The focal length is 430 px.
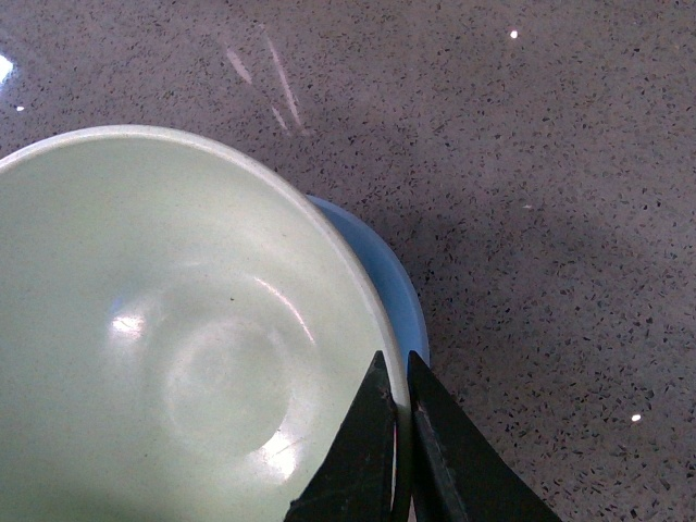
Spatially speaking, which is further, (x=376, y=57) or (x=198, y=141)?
(x=376, y=57)

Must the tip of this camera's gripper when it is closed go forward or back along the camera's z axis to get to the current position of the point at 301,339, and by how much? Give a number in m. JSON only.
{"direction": "forward", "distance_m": 0.038}

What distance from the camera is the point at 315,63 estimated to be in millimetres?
248

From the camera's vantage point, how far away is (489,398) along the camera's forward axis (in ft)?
0.609

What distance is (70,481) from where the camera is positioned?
0.135 meters

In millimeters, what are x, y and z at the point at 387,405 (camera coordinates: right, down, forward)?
(7, 26, 80)

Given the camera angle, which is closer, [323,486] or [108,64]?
[323,486]

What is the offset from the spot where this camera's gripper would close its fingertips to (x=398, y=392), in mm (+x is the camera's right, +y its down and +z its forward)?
(2, 2, -16)

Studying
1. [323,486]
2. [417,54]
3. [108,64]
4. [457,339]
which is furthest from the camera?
[108,64]

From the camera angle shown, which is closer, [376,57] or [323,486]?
[323,486]

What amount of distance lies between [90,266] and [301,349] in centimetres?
7.2

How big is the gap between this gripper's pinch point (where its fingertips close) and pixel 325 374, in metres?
0.038

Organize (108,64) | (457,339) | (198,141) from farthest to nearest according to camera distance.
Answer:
(108,64) → (457,339) → (198,141)

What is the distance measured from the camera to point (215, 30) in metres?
0.267

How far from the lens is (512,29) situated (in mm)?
229

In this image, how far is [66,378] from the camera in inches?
5.55

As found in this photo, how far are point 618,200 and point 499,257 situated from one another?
2.34 inches

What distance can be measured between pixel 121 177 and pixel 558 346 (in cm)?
17.6

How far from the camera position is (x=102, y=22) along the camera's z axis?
0.944 feet

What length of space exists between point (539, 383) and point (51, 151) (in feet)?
0.616

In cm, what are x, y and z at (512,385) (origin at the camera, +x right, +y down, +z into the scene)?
(7.0, 5.1, 18.5)

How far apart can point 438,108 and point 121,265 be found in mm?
170

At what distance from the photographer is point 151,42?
27.4cm

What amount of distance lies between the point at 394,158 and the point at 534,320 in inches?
4.10

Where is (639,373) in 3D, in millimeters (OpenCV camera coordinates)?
(120, 44, 177)

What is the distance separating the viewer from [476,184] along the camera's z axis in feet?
0.693

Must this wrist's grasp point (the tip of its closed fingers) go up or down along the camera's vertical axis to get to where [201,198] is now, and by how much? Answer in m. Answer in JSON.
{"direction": "up", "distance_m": 0.041}
